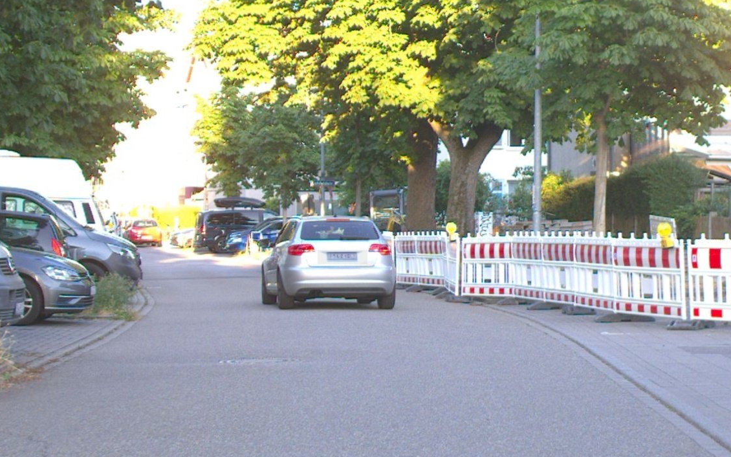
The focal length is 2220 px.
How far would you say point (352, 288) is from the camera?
32.2 m

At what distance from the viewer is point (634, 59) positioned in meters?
35.4

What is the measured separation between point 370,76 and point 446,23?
8.60 ft

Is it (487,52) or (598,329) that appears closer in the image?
(598,329)

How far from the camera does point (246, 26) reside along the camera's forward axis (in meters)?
53.4

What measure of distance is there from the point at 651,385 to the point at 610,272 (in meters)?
11.3

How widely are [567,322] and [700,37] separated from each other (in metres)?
7.46

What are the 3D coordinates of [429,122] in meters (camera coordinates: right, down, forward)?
(1.63, -2.67, 55.99)

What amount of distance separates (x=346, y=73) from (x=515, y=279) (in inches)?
877

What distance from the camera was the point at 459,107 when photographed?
5224 centimetres

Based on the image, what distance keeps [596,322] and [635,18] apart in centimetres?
754

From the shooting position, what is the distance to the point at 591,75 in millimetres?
37114

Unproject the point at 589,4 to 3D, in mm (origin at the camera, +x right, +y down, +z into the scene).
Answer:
(4055, -4014, 40054)

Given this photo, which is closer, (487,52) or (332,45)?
(487,52)

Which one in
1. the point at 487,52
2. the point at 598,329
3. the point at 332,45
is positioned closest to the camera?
the point at 598,329

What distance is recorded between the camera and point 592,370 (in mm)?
21172

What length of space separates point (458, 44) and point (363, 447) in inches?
1534

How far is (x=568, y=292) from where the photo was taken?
109 feet

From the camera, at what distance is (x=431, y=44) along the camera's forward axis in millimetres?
53278

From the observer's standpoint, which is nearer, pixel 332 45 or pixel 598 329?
pixel 598 329

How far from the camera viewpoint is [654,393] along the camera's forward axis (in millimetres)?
18862

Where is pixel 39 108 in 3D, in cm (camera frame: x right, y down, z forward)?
(-447, -164, 3049)

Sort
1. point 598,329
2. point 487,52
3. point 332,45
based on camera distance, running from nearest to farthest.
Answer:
1. point 598,329
2. point 487,52
3. point 332,45
